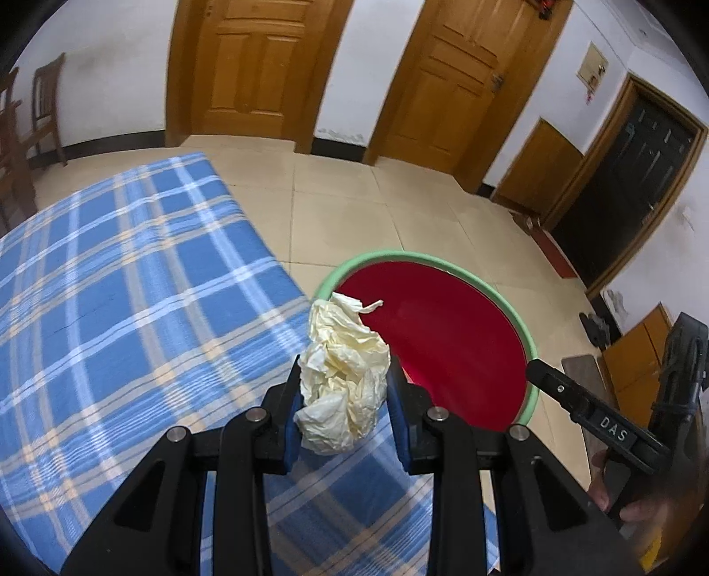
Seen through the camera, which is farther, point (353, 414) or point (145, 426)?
point (145, 426)

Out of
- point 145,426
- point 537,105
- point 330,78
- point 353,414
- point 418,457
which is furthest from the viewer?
point 537,105

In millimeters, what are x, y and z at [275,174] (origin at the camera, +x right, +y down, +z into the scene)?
(-407, -644, 1333)

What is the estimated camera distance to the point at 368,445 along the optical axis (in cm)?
14.8

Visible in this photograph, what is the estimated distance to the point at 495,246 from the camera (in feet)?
5.115

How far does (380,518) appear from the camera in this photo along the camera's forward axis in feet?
0.391

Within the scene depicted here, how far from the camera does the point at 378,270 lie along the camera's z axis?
1.024ft

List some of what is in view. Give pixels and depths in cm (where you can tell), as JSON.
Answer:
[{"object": "red bin", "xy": [488, 284]}, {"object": "table", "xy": [133, 284], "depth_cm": 16.4}, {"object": "crumpled cream tissue", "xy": [344, 377], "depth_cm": 9.9}]

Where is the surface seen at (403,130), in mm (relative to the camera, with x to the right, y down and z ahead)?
(382, -1200, 1717)

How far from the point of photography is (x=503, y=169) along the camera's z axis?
5.895ft

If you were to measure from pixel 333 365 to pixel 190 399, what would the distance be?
0.103 m

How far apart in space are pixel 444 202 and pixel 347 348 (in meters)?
1.829

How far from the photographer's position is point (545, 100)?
1237mm

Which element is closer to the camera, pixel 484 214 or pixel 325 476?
pixel 325 476

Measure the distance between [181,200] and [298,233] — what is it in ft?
2.862

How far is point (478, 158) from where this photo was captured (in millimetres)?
1802

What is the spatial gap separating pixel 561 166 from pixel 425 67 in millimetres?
1489

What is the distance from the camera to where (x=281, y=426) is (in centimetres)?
7.2
